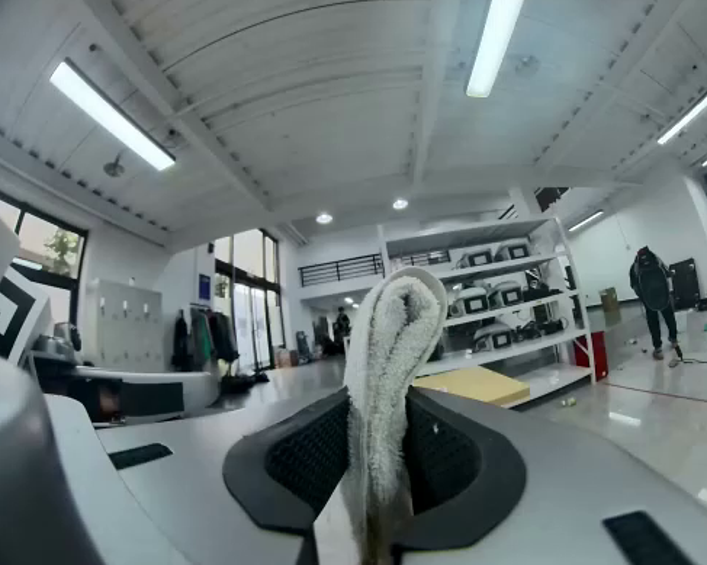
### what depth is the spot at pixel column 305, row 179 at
Along the camera's viewing axis, the spot at pixel column 305, row 179 is 2.48 m out.

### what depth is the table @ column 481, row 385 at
Along the camera's viewing axis, the table @ column 481, row 385 is 0.80 m out.

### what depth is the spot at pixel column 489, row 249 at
Along the camera's viewing axis, the spot at pixel column 489, row 249 is 1.90 m out.

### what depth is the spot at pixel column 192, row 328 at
Along the camera's viewing axis, the spot at pixel column 192, row 328 is 2.96 m out.

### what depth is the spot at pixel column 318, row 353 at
Along the camera's viewing axis, the spot at pixel column 318, row 353 is 7.77 m out.

